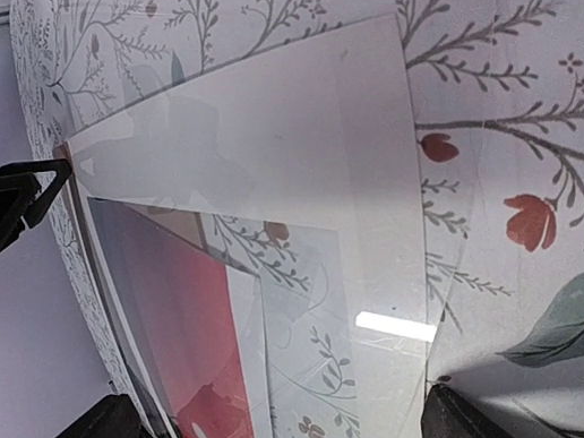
What's the 3D distance point column 470, row 226 to point column 169, row 104?
A. 12.2 centimetres
B. 8.5 centimetres
Answer:
A
For this image, determine the depth of point column 85, row 5.
A. 18.6 centimetres
B. 8.0 centimetres
C. 12.2 centimetres
D. 5.2 centimetres
Answer:
A
I want to know how far point column 169, row 104 is from the camera.
A. 22.7 centimetres
B. 14.6 centimetres
Answer:
B
Would you say point column 552, row 327 lies more than 10 centimetres from where the camera is?
A. Yes
B. No
Answer:
B
What is the depth value of point column 470, row 226?
A. 28.3 centimetres
B. 3.9 centimetres
C. 7.6 centimetres
D. 14.7 centimetres
Answer:
C
Determine the distance from point column 343, row 19 to point column 248, row 35.
A. 3.4 centimetres
B. 2.0 centimetres
Answer:
A
Estimate the distance between the camera and point column 248, row 35.
A. 21.7 centimetres
B. 10.3 centimetres
Answer:
B
